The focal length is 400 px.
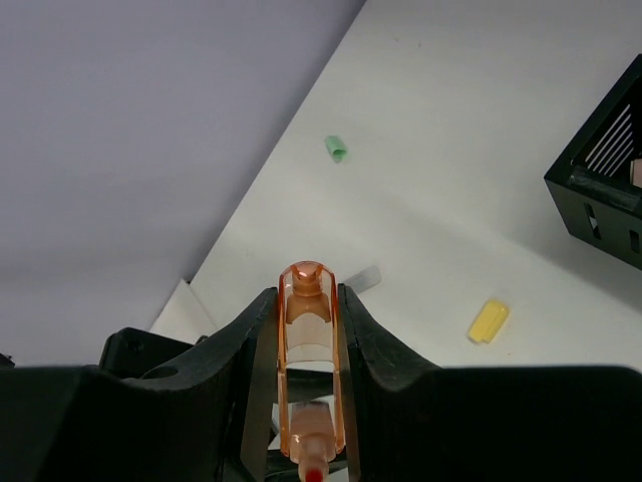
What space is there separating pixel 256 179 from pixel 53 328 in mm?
446

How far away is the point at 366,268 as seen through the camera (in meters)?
0.506

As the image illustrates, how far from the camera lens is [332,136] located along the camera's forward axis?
62.6 centimetres

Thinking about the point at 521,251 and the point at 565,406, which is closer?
the point at 565,406

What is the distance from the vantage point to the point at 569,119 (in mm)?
419

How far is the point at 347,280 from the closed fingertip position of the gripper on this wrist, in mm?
367

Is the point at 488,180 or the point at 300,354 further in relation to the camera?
the point at 488,180

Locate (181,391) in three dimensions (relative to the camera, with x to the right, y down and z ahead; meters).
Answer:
(-0.018, 0.019, 0.050)

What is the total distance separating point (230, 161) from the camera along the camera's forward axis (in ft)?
2.391

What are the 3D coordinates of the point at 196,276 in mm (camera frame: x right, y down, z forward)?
(-242, 62, 756)

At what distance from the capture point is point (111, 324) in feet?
2.465

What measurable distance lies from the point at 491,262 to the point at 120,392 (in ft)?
1.414

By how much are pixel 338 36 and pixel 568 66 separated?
1.388 ft

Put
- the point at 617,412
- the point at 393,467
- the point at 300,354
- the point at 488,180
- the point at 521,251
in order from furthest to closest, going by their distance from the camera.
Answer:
the point at 488,180
the point at 521,251
the point at 300,354
the point at 393,467
the point at 617,412

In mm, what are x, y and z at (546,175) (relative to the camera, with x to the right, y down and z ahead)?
(165, -51, 290)

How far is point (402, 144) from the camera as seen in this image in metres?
0.548

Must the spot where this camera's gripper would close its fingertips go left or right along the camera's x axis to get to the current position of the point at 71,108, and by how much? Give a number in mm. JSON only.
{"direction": "left", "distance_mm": 349}

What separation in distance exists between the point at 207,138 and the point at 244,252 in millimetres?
208

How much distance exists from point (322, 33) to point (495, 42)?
32.1 centimetres

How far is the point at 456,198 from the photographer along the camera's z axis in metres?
0.470

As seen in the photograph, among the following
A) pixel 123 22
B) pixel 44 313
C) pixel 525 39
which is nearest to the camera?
pixel 525 39

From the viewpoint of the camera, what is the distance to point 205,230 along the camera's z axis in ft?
2.520

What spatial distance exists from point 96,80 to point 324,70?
1.216 feet

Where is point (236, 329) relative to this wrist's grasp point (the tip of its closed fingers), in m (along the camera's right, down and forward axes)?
(-0.017, 0.003, -0.049)

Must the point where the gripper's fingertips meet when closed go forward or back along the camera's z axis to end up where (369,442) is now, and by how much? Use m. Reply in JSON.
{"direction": "back", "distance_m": 0.091}

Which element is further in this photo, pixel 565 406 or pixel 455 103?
pixel 455 103

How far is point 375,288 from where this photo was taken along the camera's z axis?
0.499 meters
